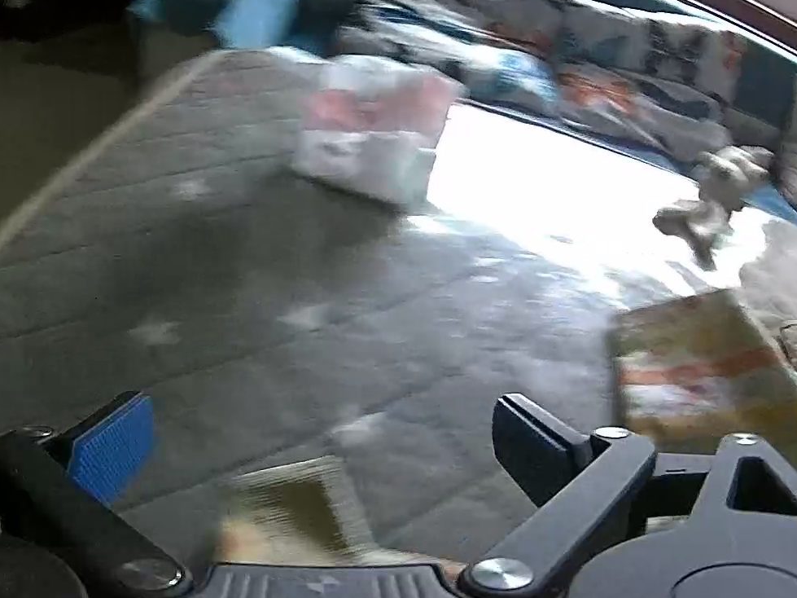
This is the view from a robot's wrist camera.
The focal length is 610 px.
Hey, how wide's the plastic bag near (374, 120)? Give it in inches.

3.7

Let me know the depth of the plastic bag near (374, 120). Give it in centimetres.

37.9

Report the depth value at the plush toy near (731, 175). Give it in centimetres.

45.9

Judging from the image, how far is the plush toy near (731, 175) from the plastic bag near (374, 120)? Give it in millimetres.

350

